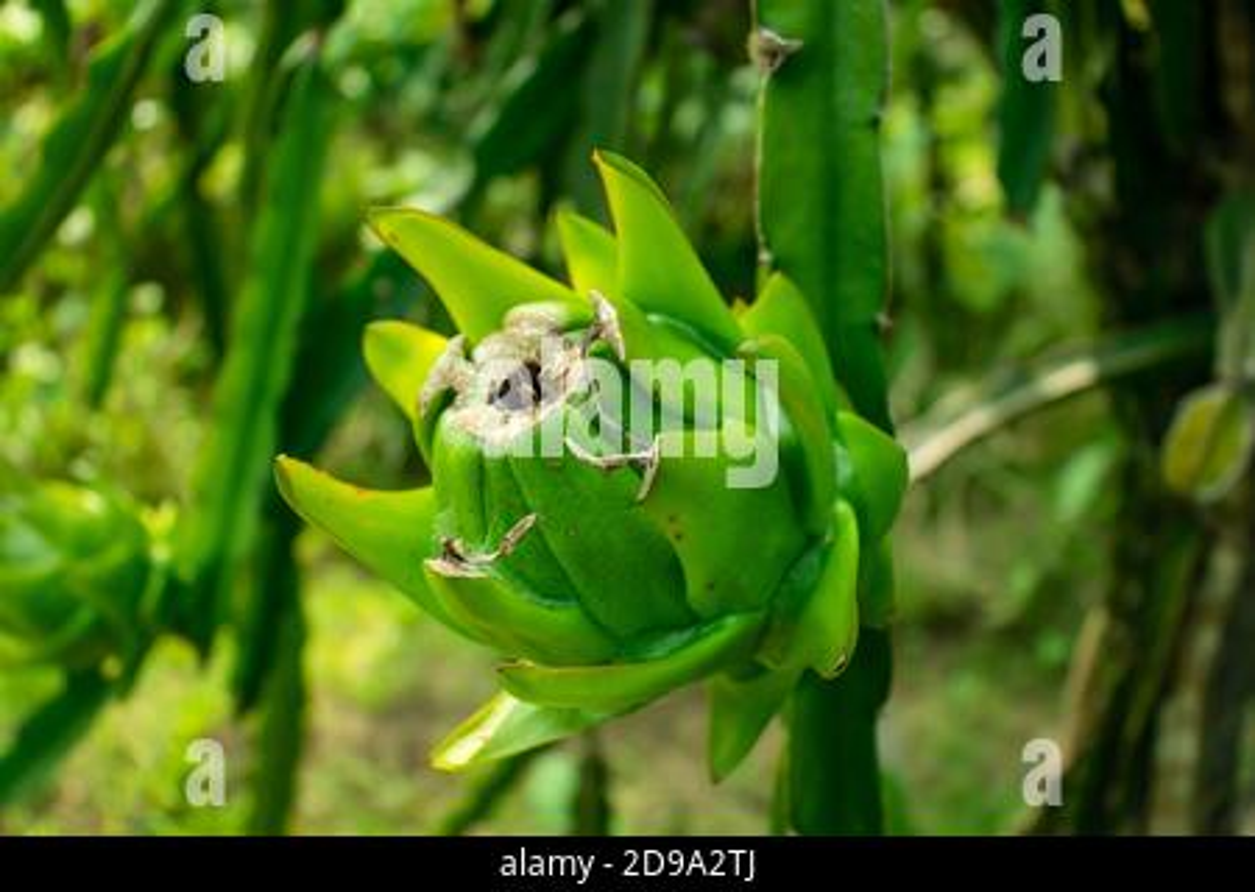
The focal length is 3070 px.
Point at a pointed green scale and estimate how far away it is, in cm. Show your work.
Position in the image: (634, 675)
Opposite edges: (514, 695), (754, 639)
Span in pixels = sqrt((754 - 514)^2 + (695 - 639)^2) = 246 px
Actual span: about 3.7 cm
Depth = focal length * actual span / span in pixels = 3070 * 3.7 / 246 = 46.2 cm
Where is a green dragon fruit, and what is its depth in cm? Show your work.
Position in the image: (617, 478)
Opposite edges: (372, 221), (835, 673)
Span in pixels = sqrt((835 - 372)^2 + (673 - 221)^2) = 647 px
Actual span: about 9.7 cm
Depth = focal length * actual span / span in pixels = 3070 * 9.7 / 647 = 46.0 cm
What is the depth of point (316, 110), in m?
0.639
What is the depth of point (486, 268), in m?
0.474
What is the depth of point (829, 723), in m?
0.522
